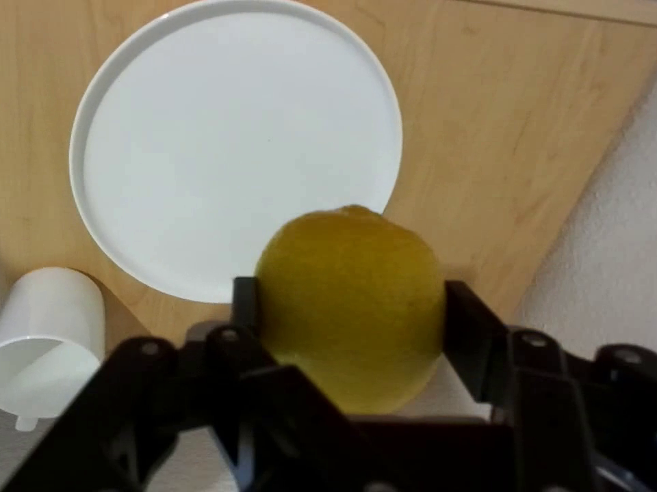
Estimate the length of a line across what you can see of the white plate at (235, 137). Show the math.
Real size ≈ 25.2 cm
Edges: (85, 223), (373, 53)
Size in the image = √((373 - 85)² + (223 - 53)²) = 334 px
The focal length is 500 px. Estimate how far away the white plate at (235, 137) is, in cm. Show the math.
Distance from the camera = focal length · real size / size in the image = 500 · 25.2 / 334 = 37.7 cm
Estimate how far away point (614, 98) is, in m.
0.454
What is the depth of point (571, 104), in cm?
44.7
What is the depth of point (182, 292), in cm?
45.8
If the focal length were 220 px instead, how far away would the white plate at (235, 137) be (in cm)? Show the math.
Distance from the camera = focal length · real size / size in the image = 220 · 25.2 / 334 = 16.6 cm
